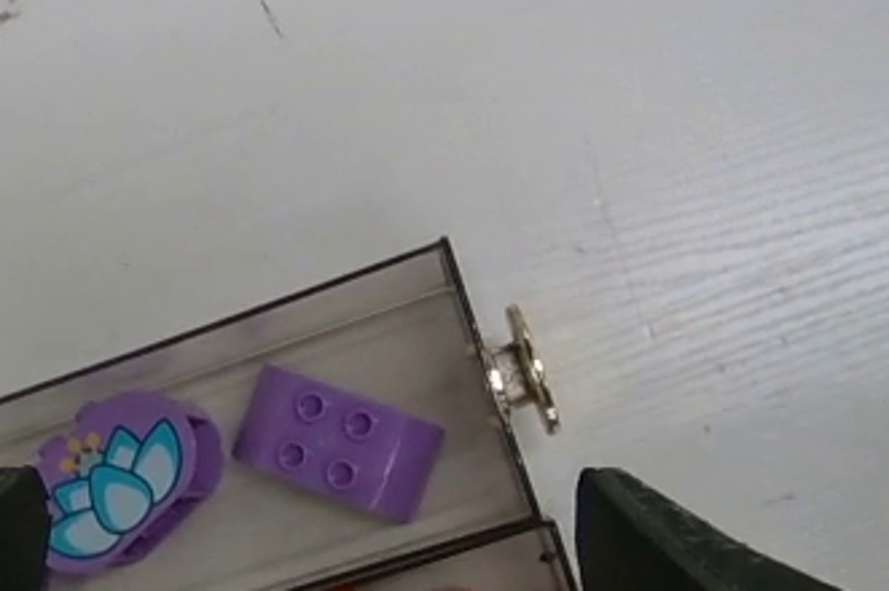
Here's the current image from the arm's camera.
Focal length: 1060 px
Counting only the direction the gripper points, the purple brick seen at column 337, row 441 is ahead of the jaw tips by 10.5 cm.
